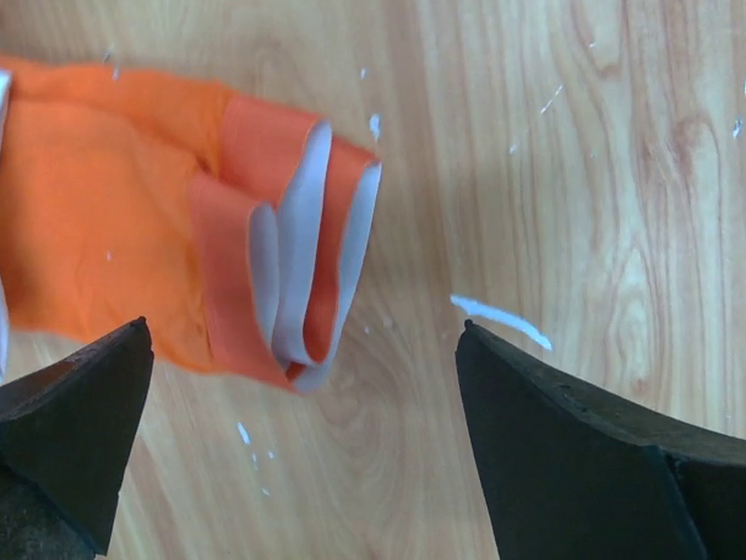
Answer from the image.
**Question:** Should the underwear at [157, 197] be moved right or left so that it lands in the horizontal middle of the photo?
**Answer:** Right.

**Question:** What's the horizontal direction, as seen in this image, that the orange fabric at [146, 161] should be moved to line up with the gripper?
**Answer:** Right.

